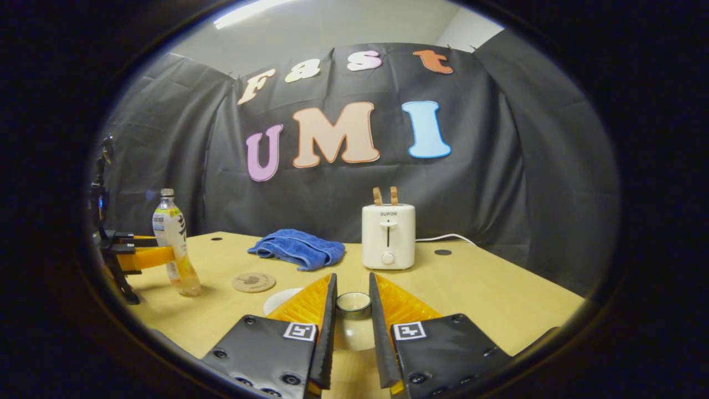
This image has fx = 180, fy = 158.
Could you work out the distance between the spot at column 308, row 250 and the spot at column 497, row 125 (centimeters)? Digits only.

94.9

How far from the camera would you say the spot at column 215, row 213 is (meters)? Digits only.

0.810

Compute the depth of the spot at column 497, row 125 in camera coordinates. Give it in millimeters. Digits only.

545

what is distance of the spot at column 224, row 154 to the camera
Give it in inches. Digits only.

32.6

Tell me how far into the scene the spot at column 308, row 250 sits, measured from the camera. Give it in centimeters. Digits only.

46.4

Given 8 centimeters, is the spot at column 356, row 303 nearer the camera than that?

no

